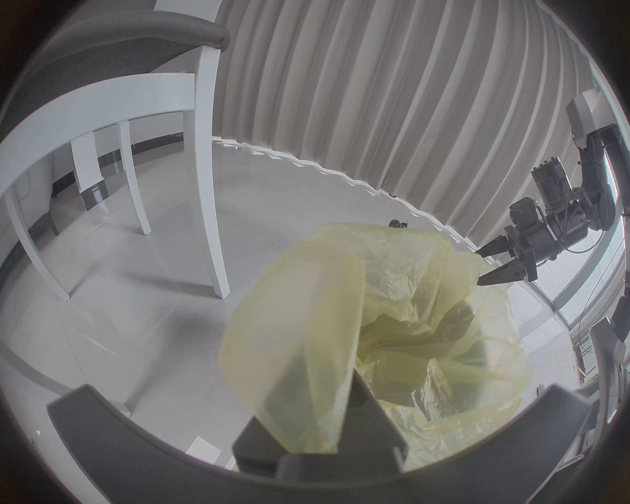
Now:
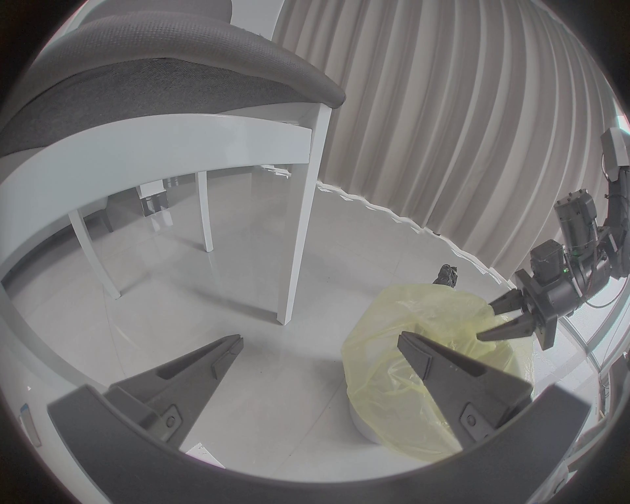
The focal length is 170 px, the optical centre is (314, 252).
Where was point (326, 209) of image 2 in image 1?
[276, 177]
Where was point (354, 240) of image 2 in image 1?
[303, 204]
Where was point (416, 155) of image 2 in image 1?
[368, 116]
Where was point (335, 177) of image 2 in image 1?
[286, 144]
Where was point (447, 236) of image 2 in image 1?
[403, 197]
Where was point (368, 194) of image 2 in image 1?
[321, 159]
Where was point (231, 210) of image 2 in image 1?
[172, 188]
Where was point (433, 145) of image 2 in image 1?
[386, 106]
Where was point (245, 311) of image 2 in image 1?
[184, 290]
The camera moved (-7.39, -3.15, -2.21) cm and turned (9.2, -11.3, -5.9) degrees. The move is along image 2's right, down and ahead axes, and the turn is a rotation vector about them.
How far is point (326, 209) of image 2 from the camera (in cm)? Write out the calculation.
Match in image 1: (276, 177)
Lens distortion: small
With the camera's turn undone = (276, 177) rotated by (-9.2, 11.3, 5.9) degrees = (317, 207)
Shift in x = 317 - 326 = -9 px, too small to triangulate
Depth by eye ≈ 105.1 cm
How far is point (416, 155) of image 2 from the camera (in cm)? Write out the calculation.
Match in image 1: (368, 116)
Lens distortion: too large to triangulate
Depth by eye ≈ 97.4 cm
